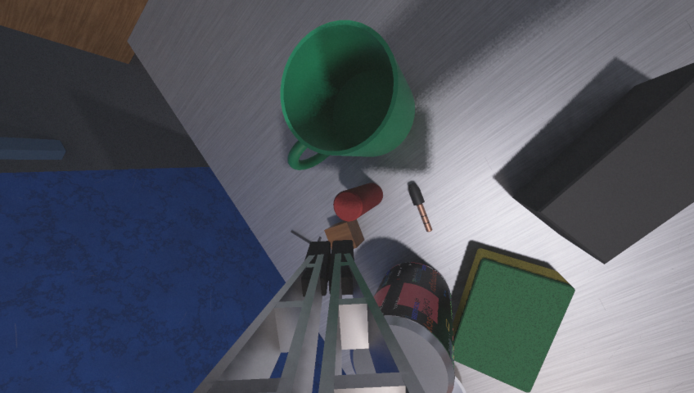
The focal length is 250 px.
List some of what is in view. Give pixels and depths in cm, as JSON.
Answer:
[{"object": "mug", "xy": [344, 95], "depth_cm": 27.4}, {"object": "hex key", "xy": [304, 238], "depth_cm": 31.9}, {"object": "can", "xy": [416, 324], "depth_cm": 17.2}, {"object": "sponge", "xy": [509, 318], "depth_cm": 21.8}, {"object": "cube", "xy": [345, 232], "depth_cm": 26.8}, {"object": "cylinder", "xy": [357, 201], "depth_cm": 20.7}]

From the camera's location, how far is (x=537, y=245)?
0.23m

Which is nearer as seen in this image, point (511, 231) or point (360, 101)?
point (511, 231)

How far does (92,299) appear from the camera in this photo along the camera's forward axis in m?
0.45

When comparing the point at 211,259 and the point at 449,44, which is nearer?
the point at 449,44

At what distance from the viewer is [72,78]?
4.849 feet

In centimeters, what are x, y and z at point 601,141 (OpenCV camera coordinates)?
(16.9, -3.7, 16.9)

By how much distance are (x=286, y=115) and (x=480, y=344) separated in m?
0.26

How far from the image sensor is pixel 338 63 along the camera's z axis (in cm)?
23.1

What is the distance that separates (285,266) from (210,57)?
293 mm

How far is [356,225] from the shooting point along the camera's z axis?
0.936ft

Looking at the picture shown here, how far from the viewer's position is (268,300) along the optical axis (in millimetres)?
714

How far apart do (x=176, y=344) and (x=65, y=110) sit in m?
1.92

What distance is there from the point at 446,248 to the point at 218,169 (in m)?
0.31

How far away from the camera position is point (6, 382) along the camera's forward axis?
13.22 inches

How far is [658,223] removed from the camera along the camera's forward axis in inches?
5.83

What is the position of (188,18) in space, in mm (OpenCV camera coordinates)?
(-212, -238, 341)

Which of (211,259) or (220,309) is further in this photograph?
(211,259)
